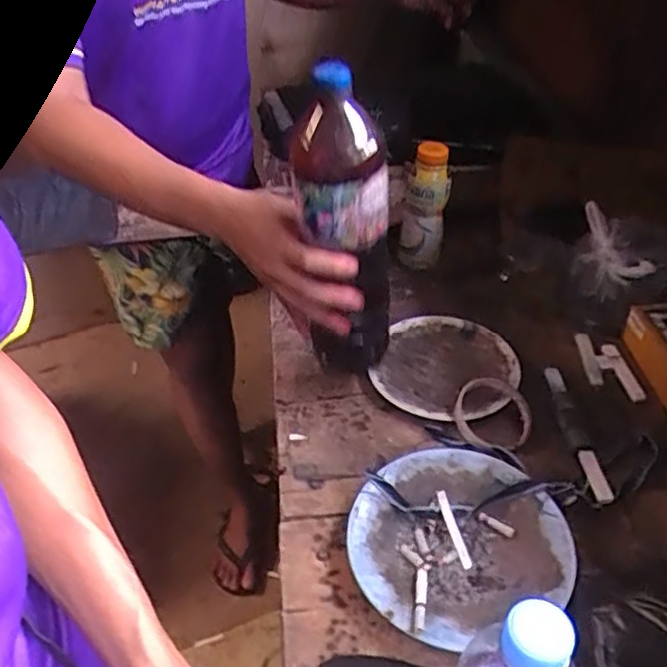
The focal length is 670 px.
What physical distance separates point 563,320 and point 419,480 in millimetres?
317

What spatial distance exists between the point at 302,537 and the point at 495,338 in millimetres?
337

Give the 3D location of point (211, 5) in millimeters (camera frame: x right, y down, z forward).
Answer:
(-176, -472, 963)

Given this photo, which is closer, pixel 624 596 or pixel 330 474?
pixel 624 596

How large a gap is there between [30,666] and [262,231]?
0.39 m

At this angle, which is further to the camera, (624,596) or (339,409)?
(339,409)

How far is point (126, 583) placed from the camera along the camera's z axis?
16.83 inches

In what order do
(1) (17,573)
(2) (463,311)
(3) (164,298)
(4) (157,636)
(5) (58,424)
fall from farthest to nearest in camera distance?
(3) (164,298) → (2) (463,311) → (5) (58,424) → (4) (157,636) → (1) (17,573)

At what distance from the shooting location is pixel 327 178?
57.5cm

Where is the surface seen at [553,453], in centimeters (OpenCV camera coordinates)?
(22.5, 12.3, 68.5)

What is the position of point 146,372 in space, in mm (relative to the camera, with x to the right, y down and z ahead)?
(-539, 114, 1929)

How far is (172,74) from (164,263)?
313 mm

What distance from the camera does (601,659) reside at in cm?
49.8

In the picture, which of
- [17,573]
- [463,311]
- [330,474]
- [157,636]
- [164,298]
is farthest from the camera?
[164,298]

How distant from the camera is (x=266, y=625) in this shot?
1386 mm

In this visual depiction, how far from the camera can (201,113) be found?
1032 mm

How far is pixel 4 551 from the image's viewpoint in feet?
1.23

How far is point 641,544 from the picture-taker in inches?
23.67

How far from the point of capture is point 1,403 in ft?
1.43

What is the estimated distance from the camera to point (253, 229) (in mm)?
642

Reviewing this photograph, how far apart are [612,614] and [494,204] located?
24.73 inches

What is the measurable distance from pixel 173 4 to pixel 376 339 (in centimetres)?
55.1

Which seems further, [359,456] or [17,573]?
[359,456]
